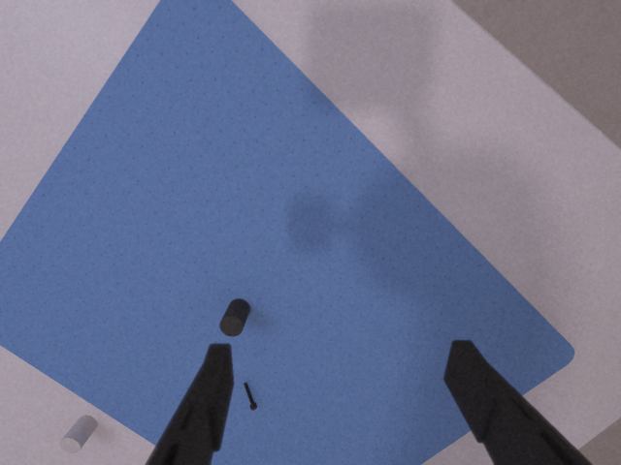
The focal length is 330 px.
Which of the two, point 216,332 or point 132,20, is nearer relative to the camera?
point 132,20

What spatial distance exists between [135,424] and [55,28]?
0.311 meters

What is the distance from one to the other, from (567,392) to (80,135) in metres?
0.419

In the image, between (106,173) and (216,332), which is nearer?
(106,173)

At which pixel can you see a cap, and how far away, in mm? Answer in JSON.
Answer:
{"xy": [235, 318], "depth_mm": 227}

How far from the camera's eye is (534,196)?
0.727 ft

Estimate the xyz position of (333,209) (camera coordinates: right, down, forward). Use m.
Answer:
(0.016, -0.016, 0.227)

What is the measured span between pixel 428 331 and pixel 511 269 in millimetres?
76

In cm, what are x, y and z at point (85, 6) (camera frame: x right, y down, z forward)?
(-13.4, -13.5, 19.4)

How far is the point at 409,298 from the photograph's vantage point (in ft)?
0.808

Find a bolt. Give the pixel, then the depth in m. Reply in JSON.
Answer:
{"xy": [252, 402], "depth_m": 0.276}

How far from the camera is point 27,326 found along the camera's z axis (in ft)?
0.864

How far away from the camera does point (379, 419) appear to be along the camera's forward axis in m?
0.283

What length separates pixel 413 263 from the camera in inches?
9.36

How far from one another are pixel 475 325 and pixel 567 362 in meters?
0.083

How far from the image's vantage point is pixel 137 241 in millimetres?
238

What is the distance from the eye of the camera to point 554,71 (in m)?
0.740

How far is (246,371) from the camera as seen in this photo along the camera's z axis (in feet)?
0.889

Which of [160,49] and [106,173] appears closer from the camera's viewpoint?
[160,49]
